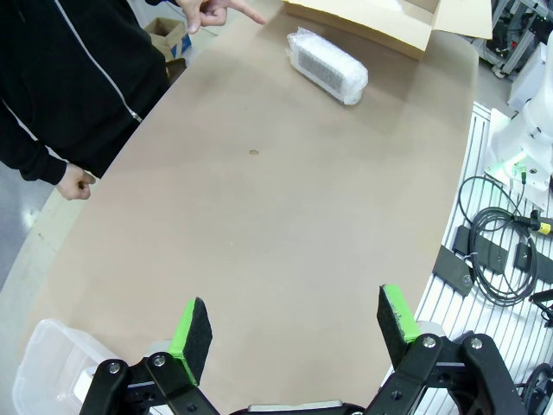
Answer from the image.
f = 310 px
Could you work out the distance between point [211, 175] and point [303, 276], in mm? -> Around 228 millimeters, point to point.
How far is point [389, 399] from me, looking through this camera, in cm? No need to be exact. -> The camera is 7 centimeters from point [389, 399].
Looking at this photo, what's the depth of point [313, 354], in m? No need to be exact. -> That's 0.43 meters.
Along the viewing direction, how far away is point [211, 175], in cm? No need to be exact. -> Estimated at 52 centimeters.
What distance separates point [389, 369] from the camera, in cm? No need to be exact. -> Looks like 41 centimeters.
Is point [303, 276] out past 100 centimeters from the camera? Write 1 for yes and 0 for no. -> 0
